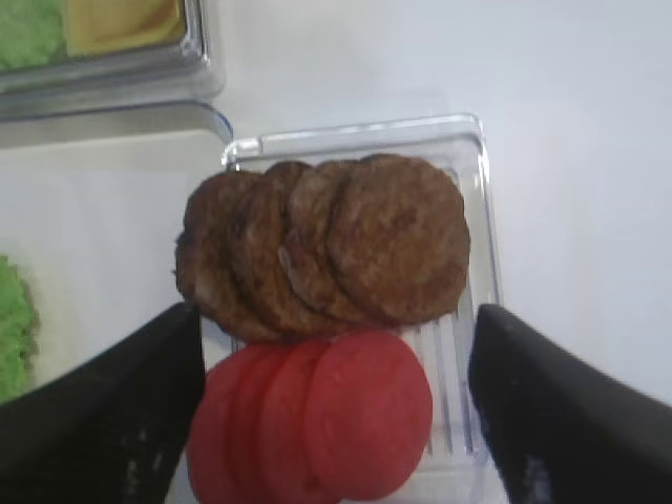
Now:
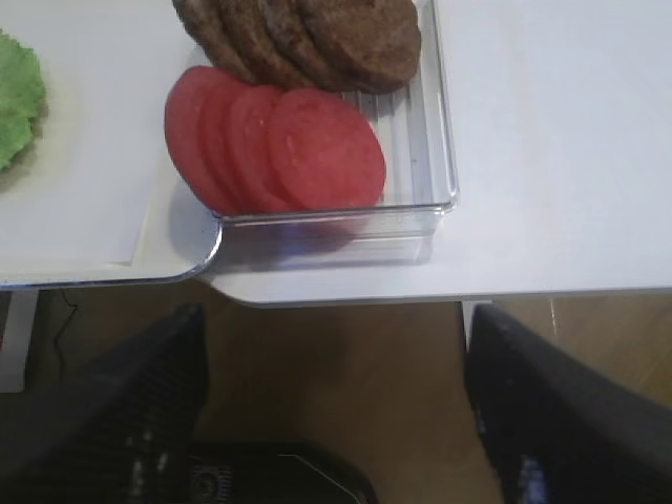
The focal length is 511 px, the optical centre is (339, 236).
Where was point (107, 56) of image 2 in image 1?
[96, 241]
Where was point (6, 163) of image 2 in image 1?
hidden
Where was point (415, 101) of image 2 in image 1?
[461, 306]
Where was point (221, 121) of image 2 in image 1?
[250, 435]
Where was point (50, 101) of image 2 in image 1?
[39, 307]
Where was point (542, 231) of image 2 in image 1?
hidden
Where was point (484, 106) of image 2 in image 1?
[542, 310]
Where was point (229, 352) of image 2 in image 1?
hidden
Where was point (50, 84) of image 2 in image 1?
[35, 280]
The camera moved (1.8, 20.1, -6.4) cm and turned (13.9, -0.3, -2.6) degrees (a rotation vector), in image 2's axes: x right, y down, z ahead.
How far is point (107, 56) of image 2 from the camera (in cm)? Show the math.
In image 1: (96, 241)
Lens distortion: small
Without the rotation = (96, 241) rotated by (-13.9, 0.3, 2.6) degrees = (89, 356)
Disparity in y = 356 − 56 = 300 px
Pixels from centre = 356 − 236 = 120 px
Depth = (focal length × move down − pixels from centre × move ahead) / disparity = (511 × 20.1 − 120 × (-6.4)) / 300 = (10271.1 − (-768)) / 300 = 11039.1 / 300 = 36.8 cm
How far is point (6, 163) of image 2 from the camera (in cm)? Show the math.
In image 1: hidden, so can't triangulate
Depth by eye ≈ 32.3 cm
